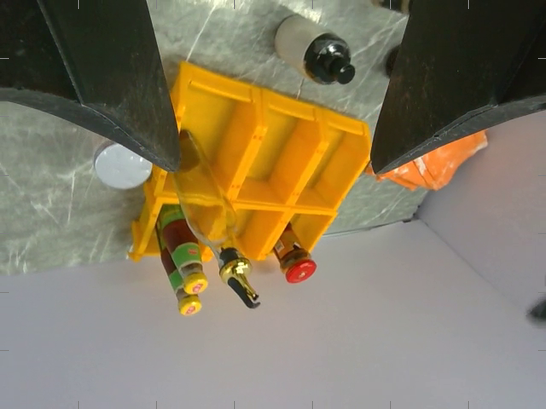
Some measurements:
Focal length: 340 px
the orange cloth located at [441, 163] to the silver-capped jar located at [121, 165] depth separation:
17.7 in
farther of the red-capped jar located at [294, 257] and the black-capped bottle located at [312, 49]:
The red-capped jar
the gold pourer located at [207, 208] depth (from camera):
15.7 in
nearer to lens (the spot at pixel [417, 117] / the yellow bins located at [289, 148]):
The spot at pixel [417, 117]
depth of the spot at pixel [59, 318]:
20.8 in
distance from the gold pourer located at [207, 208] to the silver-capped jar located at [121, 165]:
4.1 in
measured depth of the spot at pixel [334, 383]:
22.1 in
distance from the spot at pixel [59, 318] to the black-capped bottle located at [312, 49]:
21.6 in
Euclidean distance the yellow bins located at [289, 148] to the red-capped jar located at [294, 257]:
8.2 in
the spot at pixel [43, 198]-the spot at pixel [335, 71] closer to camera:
The spot at pixel [335, 71]
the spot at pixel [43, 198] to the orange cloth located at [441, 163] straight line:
32.1 in
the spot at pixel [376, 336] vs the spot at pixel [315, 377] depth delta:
3.8 in
